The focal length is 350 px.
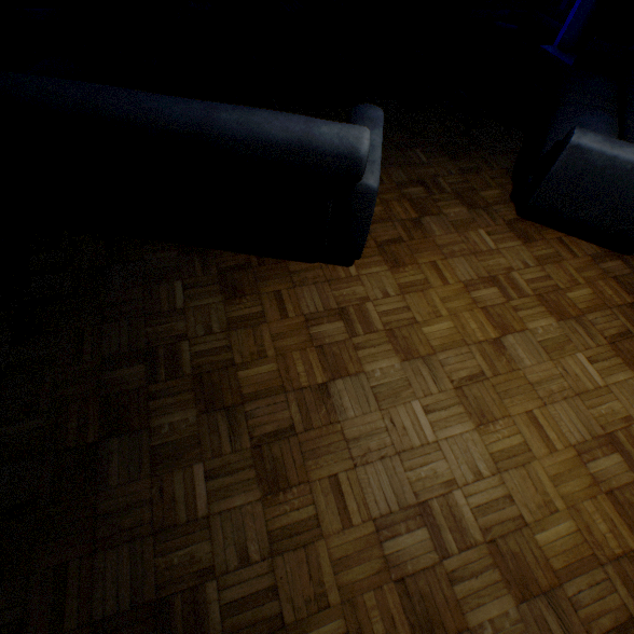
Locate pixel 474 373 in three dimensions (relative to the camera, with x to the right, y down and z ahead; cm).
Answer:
(101, 36, 219)

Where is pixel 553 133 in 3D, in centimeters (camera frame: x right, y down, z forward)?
(203, -158, 292)

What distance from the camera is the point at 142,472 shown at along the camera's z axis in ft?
5.74

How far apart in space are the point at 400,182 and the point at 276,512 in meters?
2.91

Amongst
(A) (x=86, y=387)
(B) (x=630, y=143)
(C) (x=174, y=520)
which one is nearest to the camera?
(C) (x=174, y=520)

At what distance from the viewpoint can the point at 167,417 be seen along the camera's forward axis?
1.91 metres

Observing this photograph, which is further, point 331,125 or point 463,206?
point 463,206

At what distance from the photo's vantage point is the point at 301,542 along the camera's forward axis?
1.63m

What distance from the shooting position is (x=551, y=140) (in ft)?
9.39

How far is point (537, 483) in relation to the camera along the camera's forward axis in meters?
1.85

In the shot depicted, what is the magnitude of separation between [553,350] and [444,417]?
985 mm

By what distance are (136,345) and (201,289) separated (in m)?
0.55

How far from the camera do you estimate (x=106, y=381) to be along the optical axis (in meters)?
2.00

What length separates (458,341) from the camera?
2321 millimetres

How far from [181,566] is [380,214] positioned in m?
2.73

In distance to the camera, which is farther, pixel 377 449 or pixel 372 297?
pixel 372 297

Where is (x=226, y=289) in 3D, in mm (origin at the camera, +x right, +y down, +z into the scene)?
(-631, -195, 2422)

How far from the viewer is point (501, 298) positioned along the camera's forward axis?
2562 millimetres

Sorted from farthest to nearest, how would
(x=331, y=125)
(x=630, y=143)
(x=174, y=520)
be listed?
1. (x=630, y=143)
2. (x=331, y=125)
3. (x=174, y=520)

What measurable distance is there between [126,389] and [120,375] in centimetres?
10

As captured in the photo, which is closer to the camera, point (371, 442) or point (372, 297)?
point (371, 442)

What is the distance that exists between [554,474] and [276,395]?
1.60 m

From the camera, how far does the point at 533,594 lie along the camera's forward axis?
1.58m
